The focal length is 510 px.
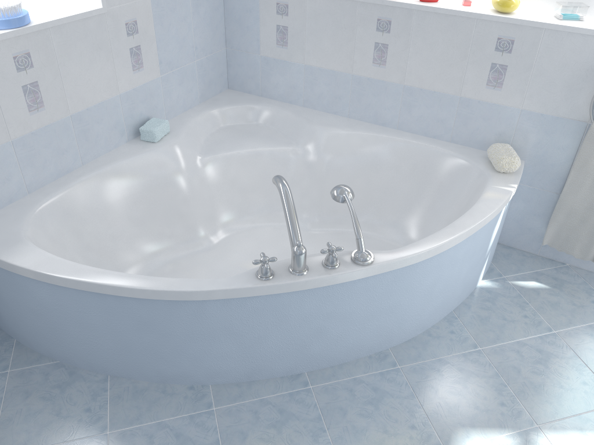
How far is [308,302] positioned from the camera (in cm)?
162

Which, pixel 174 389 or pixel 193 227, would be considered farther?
pixel 193 227

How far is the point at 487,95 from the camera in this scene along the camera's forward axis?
2151 millimetres

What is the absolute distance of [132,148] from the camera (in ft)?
7.24

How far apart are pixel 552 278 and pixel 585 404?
66 centimetres

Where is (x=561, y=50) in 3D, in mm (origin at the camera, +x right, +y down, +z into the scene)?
(994, -649, 1936)

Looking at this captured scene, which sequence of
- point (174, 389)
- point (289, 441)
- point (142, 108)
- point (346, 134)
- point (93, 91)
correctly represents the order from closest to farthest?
point (289, 441) → point (174, 389) → point (93, 91) → point (142, 108) → point (346, 134)

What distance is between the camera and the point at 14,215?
1.78 m

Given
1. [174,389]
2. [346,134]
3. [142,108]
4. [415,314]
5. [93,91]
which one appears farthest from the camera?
[346,134]

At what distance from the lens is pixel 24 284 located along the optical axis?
5.36ft

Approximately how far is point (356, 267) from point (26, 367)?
47.6 inches

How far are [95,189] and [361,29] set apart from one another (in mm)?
1324

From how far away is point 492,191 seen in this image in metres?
2.00

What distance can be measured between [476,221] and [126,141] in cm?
149

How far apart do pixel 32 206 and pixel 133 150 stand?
0.50m

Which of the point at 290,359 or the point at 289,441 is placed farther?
the point at 290,359

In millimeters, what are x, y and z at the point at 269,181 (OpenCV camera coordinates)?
(-133, -197, 2475)

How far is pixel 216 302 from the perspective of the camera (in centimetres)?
155

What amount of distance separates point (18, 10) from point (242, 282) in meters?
1.17

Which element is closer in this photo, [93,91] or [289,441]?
[289,441]

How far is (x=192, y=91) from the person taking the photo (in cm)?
254

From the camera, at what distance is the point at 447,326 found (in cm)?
202

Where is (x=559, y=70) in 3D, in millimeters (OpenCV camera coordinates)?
(1007, -582, 1974)
